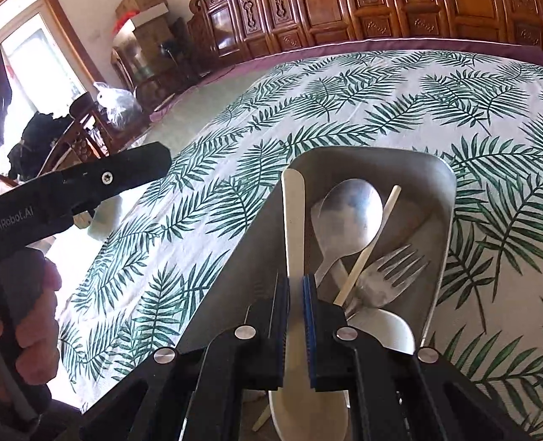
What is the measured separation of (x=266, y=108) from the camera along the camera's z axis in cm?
42.9

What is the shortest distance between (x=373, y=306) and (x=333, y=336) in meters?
0.077

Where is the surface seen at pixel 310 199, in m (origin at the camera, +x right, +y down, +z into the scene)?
(0.032, -0.017, 0.215)

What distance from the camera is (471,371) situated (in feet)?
0.325

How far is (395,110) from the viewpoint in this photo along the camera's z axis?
0.281 metres

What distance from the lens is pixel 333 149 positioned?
0.627 ft

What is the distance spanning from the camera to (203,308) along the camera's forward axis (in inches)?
5.76

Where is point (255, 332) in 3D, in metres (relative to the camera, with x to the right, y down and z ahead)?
(-0.006, 0.037, 0.080)

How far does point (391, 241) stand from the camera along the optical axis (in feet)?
0.582

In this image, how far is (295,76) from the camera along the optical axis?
49.7 cm

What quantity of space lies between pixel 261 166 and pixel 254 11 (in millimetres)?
1394

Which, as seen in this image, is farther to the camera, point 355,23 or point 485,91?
point 355,23

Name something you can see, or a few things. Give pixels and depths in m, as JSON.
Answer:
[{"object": "metal tray", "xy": [372, 153], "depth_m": 0.174}, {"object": "fork", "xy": [389, 271], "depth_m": 0.147}, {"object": "metal spoon", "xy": [351, 208], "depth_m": 0.157}, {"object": "white plastic spoon", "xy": [309, 419], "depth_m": 0.093}, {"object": "pale chopstick", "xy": [369, 249], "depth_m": 0.153}]

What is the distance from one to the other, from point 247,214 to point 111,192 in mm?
176

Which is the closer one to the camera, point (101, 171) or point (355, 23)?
point (101, 171)

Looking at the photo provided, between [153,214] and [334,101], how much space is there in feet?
1.039

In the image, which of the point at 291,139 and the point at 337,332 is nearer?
the point at 337,332

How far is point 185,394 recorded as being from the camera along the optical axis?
0.064 metres
